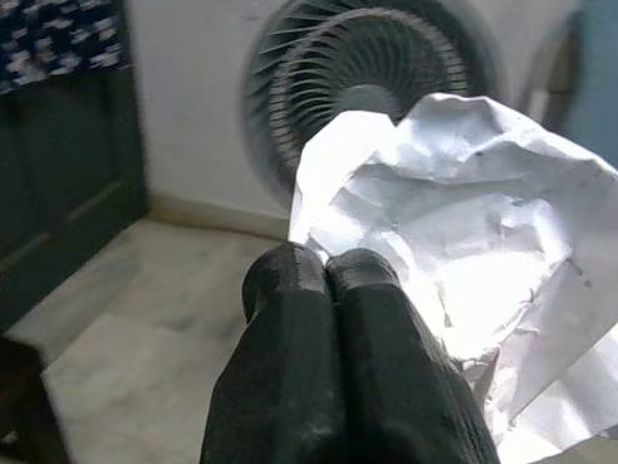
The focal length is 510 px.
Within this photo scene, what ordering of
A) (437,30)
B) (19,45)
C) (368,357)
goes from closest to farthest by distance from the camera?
(368,357), (437,30), (19,45)

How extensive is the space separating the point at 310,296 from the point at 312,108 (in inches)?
17.88

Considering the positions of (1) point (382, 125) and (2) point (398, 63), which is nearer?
(1) point (382, 125)

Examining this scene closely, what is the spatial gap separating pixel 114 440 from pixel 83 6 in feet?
2.79

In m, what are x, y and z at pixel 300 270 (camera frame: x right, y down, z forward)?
(-0.001, 0.006, 0.083)

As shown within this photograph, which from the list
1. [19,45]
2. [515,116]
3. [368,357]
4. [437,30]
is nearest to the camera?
[368,357]

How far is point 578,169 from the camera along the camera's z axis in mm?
108

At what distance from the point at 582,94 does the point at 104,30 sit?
95.9 cm

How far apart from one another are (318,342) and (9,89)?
40.52 inches

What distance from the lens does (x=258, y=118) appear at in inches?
20.22

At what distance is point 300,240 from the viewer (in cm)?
11.0

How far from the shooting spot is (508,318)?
0.12 meters

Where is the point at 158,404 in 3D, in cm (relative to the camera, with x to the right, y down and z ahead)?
(-28.3, 32.5, 93.8)

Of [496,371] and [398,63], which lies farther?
[398,63]

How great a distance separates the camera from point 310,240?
11.1 cm

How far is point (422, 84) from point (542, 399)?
0.42 meters

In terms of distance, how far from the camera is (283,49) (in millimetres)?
491

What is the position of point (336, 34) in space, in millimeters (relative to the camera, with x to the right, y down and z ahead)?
(25, -184, 485)

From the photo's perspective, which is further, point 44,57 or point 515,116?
point 44,57

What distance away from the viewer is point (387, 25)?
0.48 metres

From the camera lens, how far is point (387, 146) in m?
0.11

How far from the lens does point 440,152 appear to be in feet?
0.37
